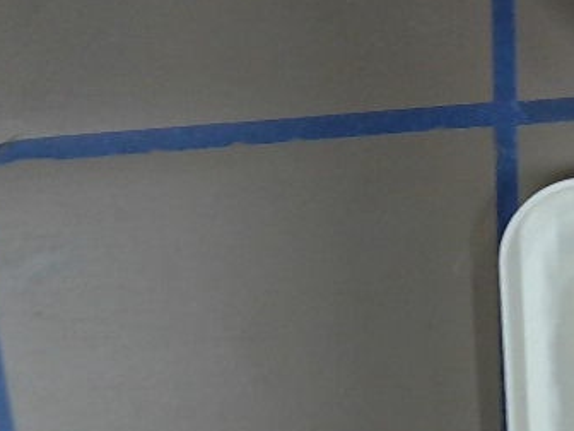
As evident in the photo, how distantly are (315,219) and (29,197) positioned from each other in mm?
125

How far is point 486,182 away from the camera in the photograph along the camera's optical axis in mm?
343

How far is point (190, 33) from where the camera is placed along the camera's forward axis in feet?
1.14

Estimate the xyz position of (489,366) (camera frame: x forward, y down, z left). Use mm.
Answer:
(354, 69, -93)

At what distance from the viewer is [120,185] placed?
1.177 feet

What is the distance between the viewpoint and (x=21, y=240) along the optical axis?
1.203 ft

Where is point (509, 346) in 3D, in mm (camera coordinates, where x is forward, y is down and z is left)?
(347, 58, -100)

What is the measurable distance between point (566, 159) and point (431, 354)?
0.10m

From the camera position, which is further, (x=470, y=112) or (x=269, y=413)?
(x=269, y=413)

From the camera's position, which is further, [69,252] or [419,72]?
[69,252]

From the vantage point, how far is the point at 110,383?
373mm

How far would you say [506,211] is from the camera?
13.54 inches

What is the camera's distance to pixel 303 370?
363 mm

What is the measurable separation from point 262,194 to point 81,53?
3.74 inches

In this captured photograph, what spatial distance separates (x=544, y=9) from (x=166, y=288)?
202 millimetres

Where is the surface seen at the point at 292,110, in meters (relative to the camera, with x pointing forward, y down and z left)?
(0.347, -0.045, -0.003)

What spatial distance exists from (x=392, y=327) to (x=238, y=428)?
3.43 inches

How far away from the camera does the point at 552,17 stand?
331mm

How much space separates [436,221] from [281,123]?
0.261ft

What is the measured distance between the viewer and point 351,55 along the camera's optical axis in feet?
1.12

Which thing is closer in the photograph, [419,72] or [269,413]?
[419,72]
